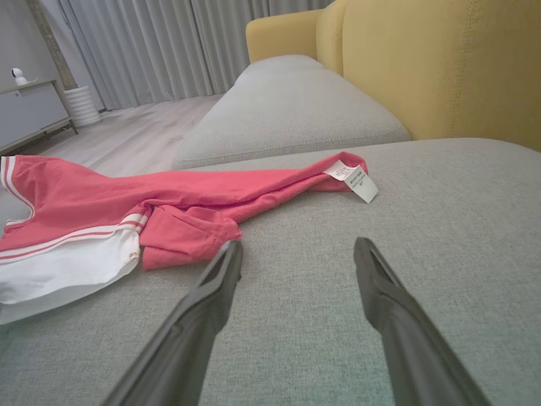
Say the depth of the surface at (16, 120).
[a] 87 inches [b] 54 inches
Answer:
[a] 87 inches
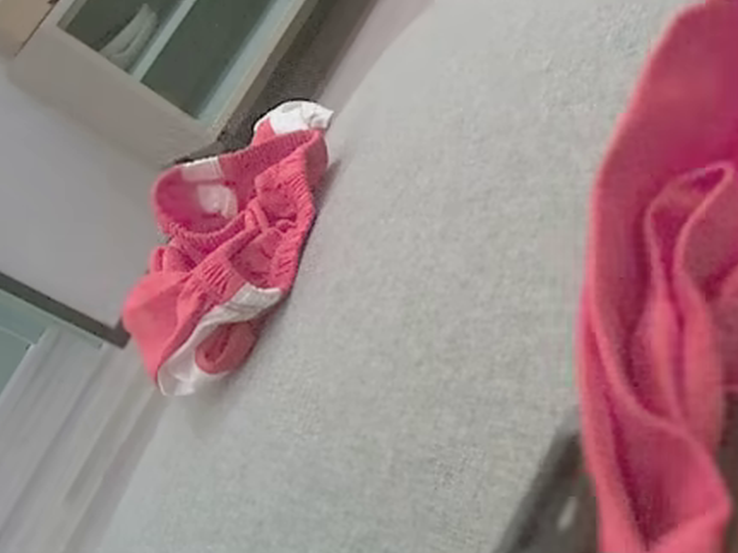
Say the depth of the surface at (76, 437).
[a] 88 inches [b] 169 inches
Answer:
[a] 88 inches
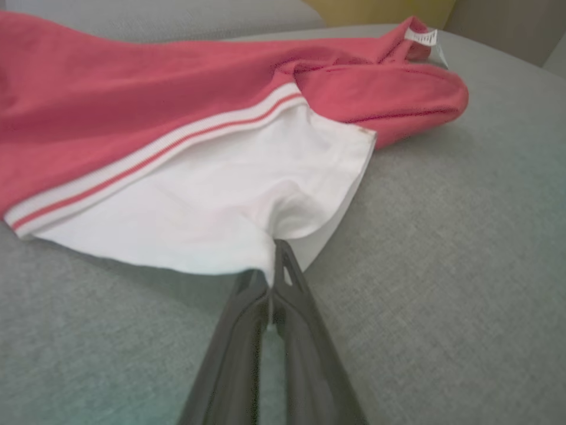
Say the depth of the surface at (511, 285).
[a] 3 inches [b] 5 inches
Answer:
[b] 5 inches
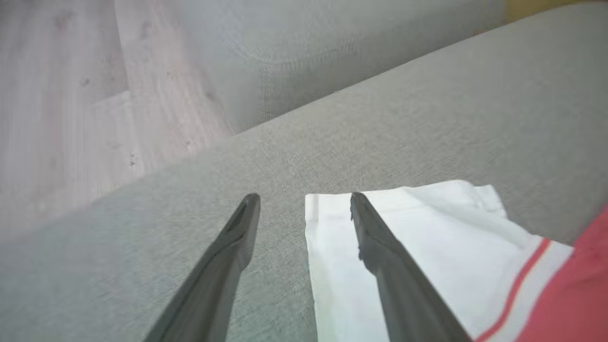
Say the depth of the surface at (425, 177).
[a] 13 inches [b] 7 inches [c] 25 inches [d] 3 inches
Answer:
[b] 7 inches
